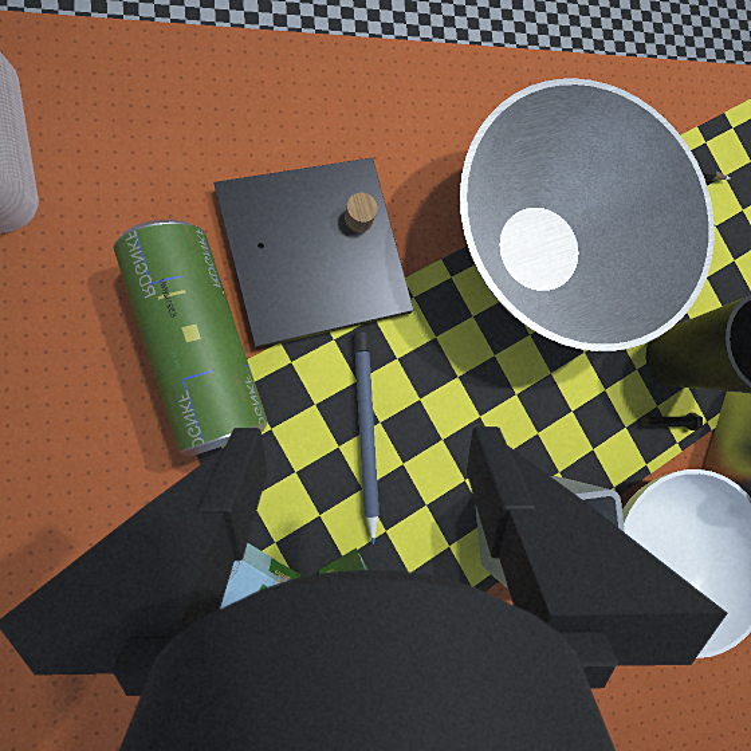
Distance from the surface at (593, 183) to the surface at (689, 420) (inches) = 7.8
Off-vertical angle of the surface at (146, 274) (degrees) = 71
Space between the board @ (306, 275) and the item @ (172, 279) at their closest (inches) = 0.4
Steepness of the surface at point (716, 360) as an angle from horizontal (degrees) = 82
